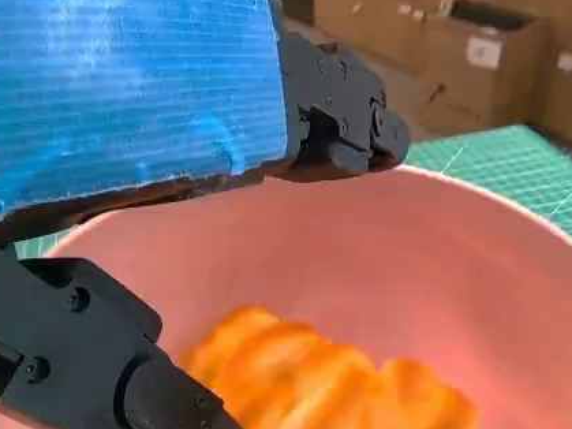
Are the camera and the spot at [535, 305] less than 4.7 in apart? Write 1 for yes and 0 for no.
0

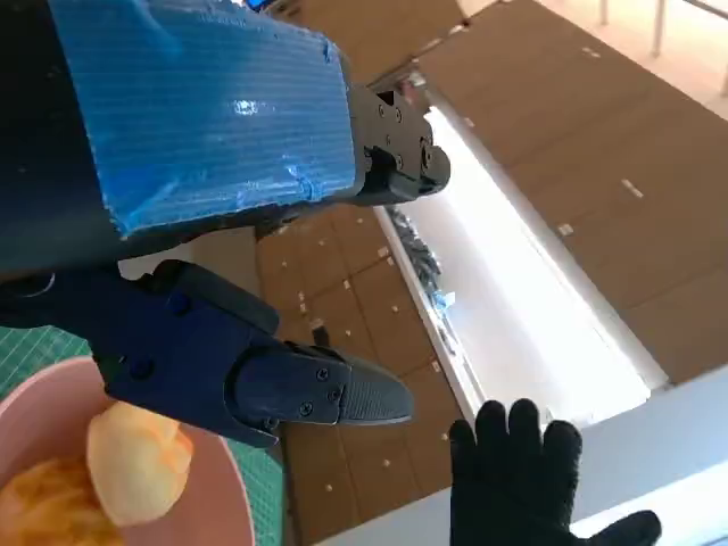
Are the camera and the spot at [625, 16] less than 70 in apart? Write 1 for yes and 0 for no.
0

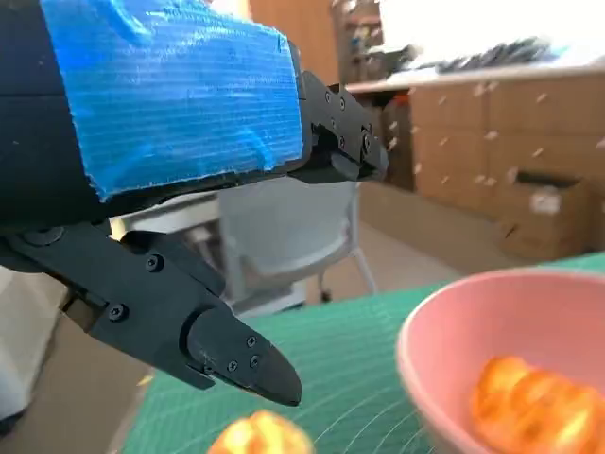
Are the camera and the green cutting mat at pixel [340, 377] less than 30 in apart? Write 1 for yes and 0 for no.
1

